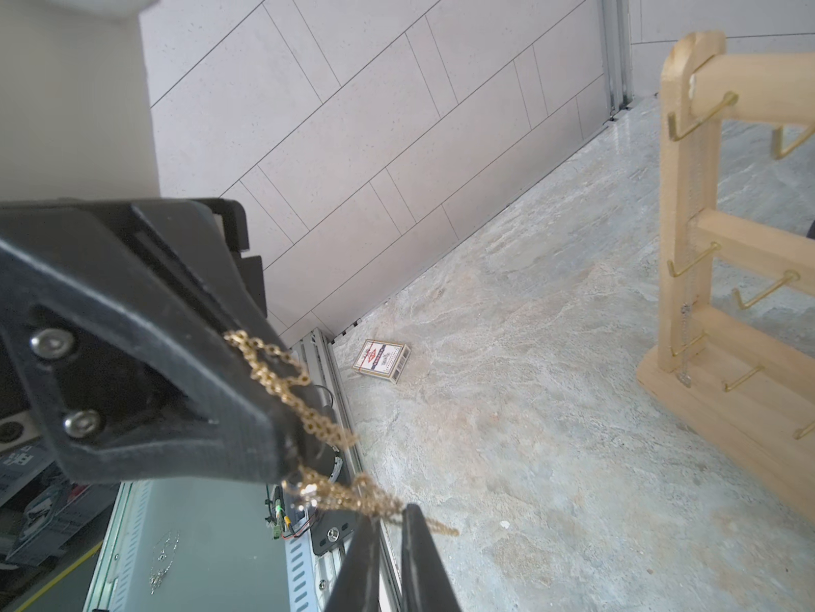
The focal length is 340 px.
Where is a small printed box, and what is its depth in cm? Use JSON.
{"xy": [381, 360], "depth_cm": 56.9}
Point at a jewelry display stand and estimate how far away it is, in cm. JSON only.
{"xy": [755, 422], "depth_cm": 28.6}
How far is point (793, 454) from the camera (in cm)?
26.5
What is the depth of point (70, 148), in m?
0.097
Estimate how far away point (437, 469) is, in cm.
42.6
